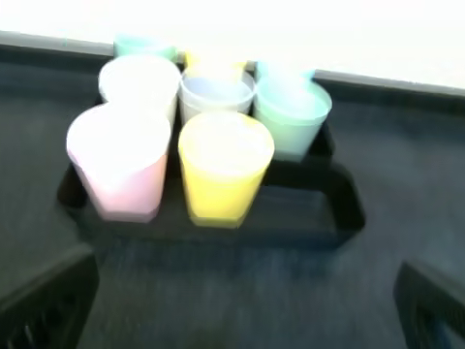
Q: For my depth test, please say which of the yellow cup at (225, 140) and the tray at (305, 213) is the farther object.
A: The tray.
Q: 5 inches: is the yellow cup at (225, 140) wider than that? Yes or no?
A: No.
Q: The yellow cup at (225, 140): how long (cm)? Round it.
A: Around 10 centimetres.
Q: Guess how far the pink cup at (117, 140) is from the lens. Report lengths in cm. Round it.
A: Around 27 centimetres.
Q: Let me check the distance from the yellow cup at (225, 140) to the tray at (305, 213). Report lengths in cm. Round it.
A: Around 12 centimetres.
